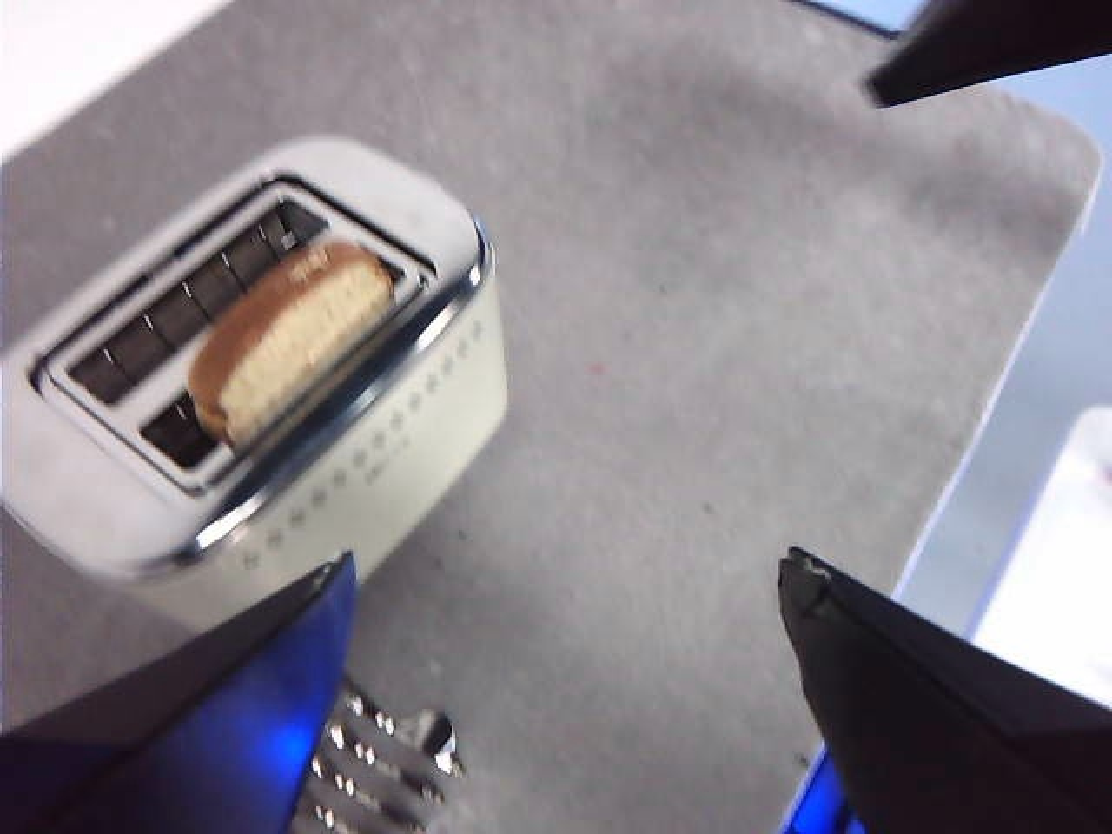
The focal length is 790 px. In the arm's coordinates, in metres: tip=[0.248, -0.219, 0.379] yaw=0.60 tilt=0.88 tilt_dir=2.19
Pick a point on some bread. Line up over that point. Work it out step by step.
Bread: pixel (287, 334)
Going straight down, the gripper lands at: (585, 790)
Offset right in the image ≈ -0.120 m
Offset up in the image ≈ 0.154 m
Image right, in the arm's axes = (cos(yaw), sin(yaw)) = (cos(0.60), sin(0.60)) = (0.825, 0.565)
Image up, in the arm's axes = (-sin(yaw), cos(yaw)) = (-0.565, 0.825)
Move = offset right * image right + offset up * image up = -0.120 * (0.825, 0.565) + 0.154 * (-0.565, 0.825) = (-0.186, 0.059) m
Goal = tip + move = (0.248, -0.219) + (-0.186, 0.059) = (0.062, -0.160) m
Length of the move = sqrt((-0.186)^2 + 0.059^2) = 0.195 m
Lined up before moving (within 0.02 m)? 0.195 >= 0.02, so no
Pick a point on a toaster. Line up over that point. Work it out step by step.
Toaster: pixel (391, 449)
Going straight down, the gripper lands at: (585, 790)
Offset right in the image ≈ -0.099 m
Offset up in the image ≈ 0.151 m
Image right, in the arm's axes = (cos(yaw), sin(yaw)) = (cos(0.60), sin(0.60)) = (0.825, 0.565)
Image up, in the arm's axes = (-sin(yaw), cos(yaw)) = (-0.565, 0.825)
Move = offset right * image right + offset up * image up = -0.099 * (0.825, 0.565) + 0.151 * (-0.565, 0.825) = (-0.167, 0.069) m
Goal = tip + move = (0.248, -0.219) + (-0.167, 0.069) = (0.081, -0.150) m
Length of the move = sqrt((-0.167)^2 + 0.069^2) = 0.181 m
Lined up before moving (within 0.02 m)? 0.181 >= 0.02, so no
